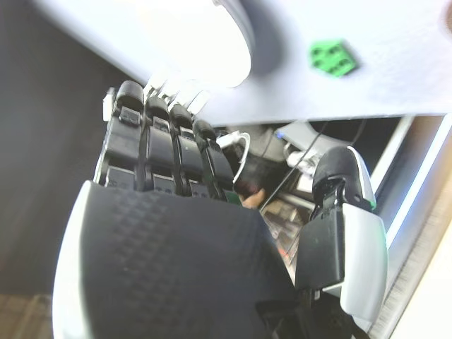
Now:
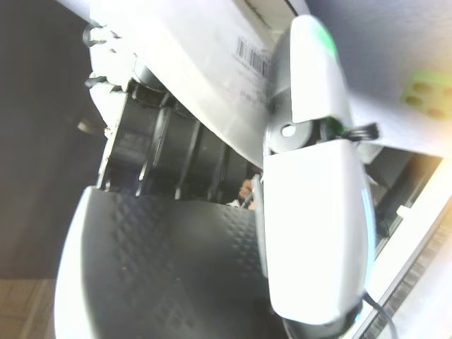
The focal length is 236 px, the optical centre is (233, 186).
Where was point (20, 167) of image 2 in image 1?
[20, 170]
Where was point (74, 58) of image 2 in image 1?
[76, 75]
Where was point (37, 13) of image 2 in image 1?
[47, 37]
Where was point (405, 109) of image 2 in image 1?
[319, 75]
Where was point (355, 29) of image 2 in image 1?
[271, 19]
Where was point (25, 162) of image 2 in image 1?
[25, 166]
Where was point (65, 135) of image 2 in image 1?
[63, 143]
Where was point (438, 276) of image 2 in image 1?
[385, 230]
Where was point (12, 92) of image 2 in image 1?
[20, 102]
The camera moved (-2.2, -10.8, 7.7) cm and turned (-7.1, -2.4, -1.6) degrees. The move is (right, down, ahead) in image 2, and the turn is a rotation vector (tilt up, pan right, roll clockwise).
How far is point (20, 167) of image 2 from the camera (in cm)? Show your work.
Match in image 1: (20, 170)
Lens distortion: too large to triangulate
Estimated depth ≈ 68.7 cm
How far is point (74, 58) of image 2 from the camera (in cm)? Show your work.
Match in image 1: (76, 75)
Lens distortion: too large to triangulate
Estimated depth ≈ 65.2 cm
